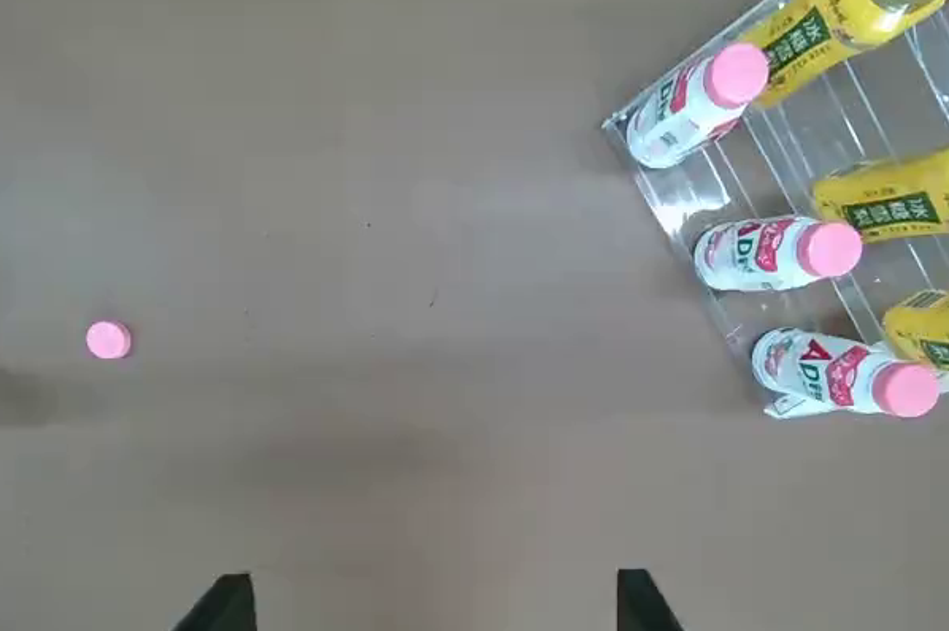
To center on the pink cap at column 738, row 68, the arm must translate right.
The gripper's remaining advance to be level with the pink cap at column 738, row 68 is 285 mm.
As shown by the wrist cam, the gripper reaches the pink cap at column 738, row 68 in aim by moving up.
